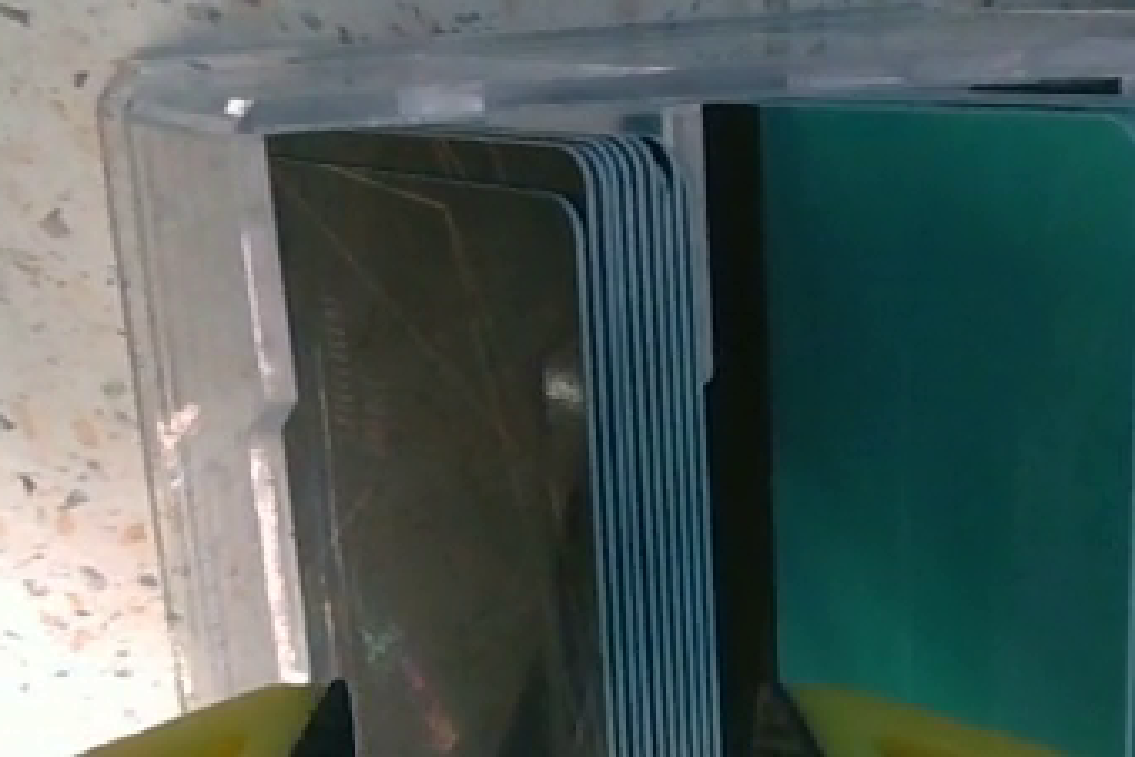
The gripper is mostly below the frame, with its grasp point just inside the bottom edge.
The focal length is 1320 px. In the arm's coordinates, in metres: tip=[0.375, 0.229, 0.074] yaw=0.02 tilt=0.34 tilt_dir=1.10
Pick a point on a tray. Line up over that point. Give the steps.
Tray: pixel (182, 313)
Spot straight below the gripper: (555, 744)
Gap right in the picture ≈ -0.031 m
Gap up in the picture ≈ 0.021 m
Picture right, in the arm's axes = (cos(yaw), sin(yaw)) = (cos(0.02), sin(0.02)) = (1.000, 0.020)
Picture up, in the arm's axes = (-sin(yaw), cos(yaw)) = (-0.020, 1.000)
Move = gap right × picture right + gap up × picture up = -0.031 × (1.000, 0.020) + 0.021 × (-0.020, 1.000) = (-0.031, 0.020) m
Goal = tip + move = (0.375, 0.229) + (-0.031, 0.020) = (0.344, 0.249) m
Distance to move = √((-0.031)² + 0.020²) = 0.037 m
Already lined up (within 0.02 m)? 0.037 ≥ 0.02, so no
